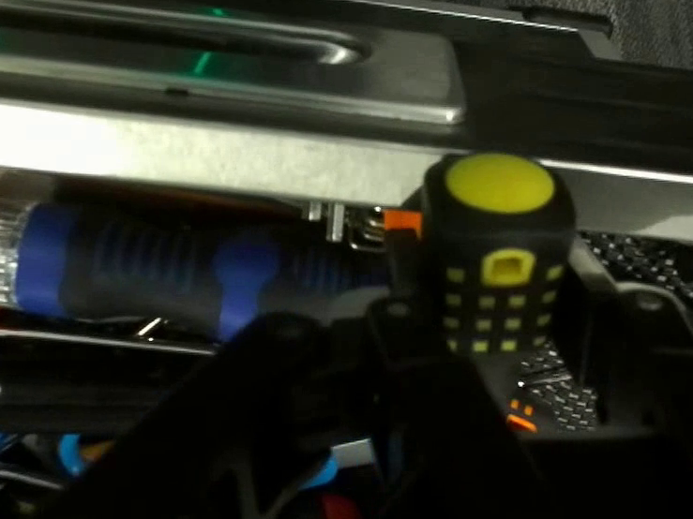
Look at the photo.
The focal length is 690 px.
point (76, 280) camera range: 0.203 m
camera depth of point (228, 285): 0.199 m
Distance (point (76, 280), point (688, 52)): 1.075 m
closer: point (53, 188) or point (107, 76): point (107, 76)
